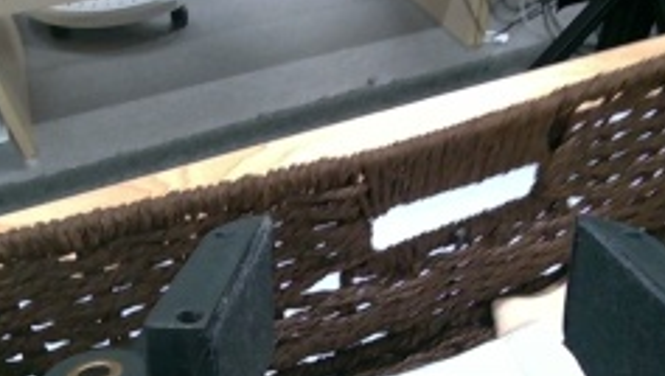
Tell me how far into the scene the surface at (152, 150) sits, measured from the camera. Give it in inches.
55.5 inches

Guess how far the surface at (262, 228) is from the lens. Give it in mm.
98 millimeters

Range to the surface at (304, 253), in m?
0.220 meters

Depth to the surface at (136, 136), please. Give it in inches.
57.2 inches

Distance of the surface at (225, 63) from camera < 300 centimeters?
yep

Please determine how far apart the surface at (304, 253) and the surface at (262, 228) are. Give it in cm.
12.3 centimeters

